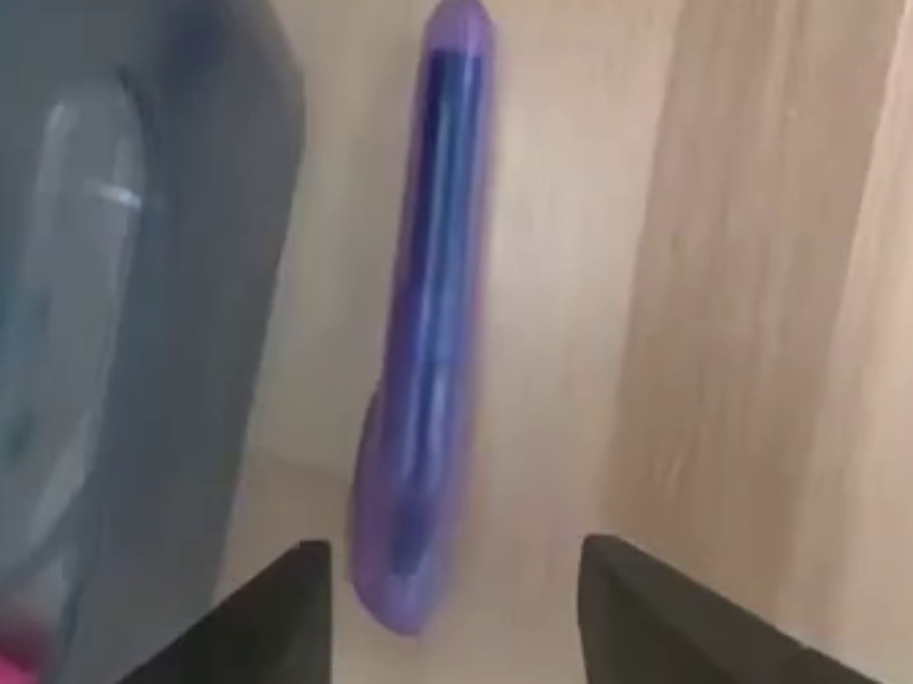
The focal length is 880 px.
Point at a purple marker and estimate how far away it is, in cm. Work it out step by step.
Pixel: (406, 496)
Edges: (389, 629), (475, 2)
Span in pixels = sqrt((475 - 389)^2 + (629 - 2)^2) = 633 px
Physical span ≈ 9.2 cm
Distance from the camera = focal length * physical span / span in pixels = 880 * 9.2 / 633 = 12.8 cm
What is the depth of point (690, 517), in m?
0.123
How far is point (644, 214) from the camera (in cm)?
12.3
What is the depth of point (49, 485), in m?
0.130
